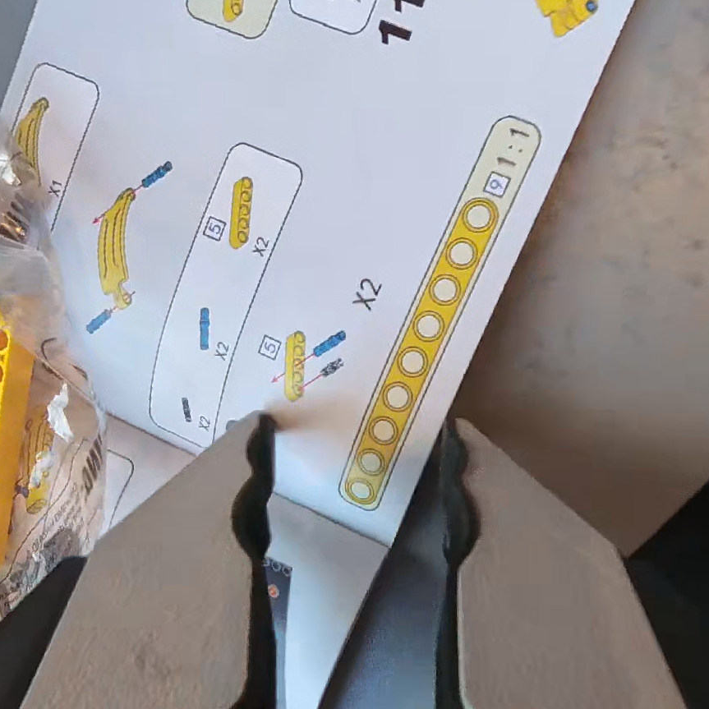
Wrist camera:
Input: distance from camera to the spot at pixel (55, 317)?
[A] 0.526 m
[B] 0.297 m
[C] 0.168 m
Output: [C]
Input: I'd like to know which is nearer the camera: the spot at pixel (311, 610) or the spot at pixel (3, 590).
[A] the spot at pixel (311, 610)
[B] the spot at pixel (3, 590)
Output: [A]
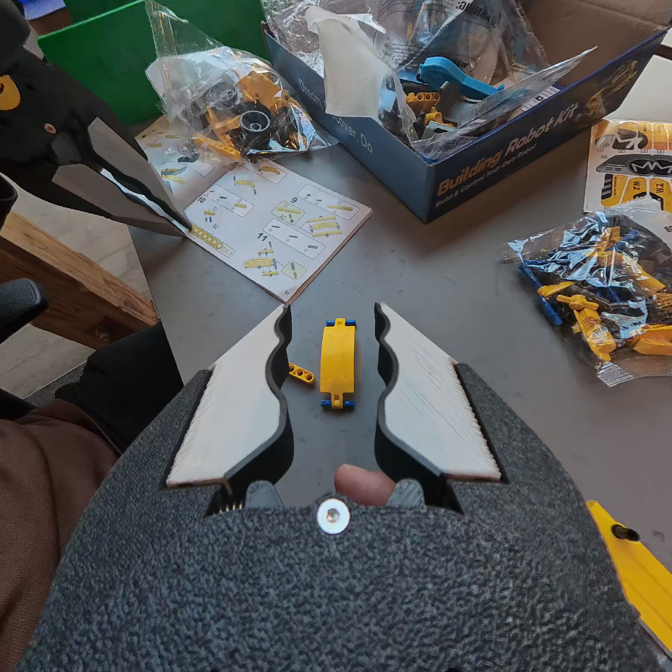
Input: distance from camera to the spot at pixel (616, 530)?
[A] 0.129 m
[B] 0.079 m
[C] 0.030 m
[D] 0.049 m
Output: [A]
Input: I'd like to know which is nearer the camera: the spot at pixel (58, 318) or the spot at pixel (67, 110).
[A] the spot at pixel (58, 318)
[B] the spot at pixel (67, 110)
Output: [B]
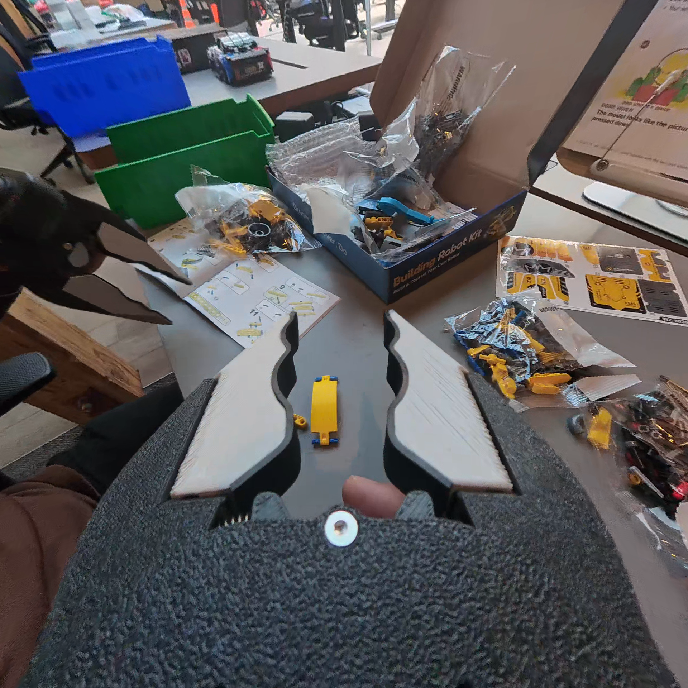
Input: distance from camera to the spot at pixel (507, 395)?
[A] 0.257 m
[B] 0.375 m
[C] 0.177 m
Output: [A]
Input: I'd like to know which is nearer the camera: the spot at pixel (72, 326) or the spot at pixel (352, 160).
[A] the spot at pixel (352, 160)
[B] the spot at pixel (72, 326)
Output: [A]
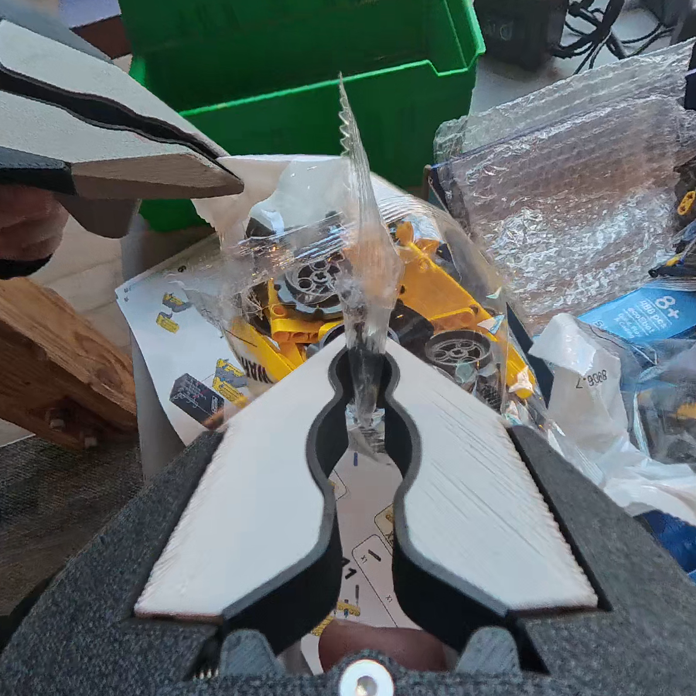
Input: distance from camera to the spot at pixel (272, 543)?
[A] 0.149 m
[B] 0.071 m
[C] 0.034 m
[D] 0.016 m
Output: [B]
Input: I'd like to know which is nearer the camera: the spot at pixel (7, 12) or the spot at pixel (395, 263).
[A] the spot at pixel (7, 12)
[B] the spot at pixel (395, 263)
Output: [B]
